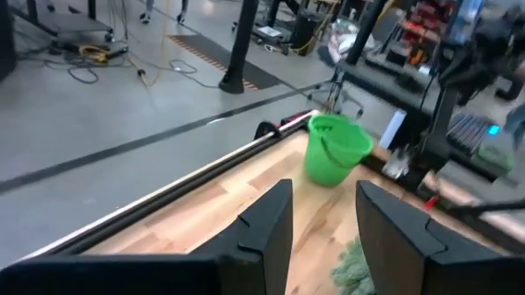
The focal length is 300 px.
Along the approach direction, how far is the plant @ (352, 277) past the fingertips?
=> Approximately 23.9 centimetres.
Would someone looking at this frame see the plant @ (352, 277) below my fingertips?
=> Yes.
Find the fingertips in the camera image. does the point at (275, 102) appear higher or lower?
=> The point at (275, 102) is higher in the camera image.
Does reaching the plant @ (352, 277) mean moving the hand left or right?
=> The plant @ (352, 277)? right.
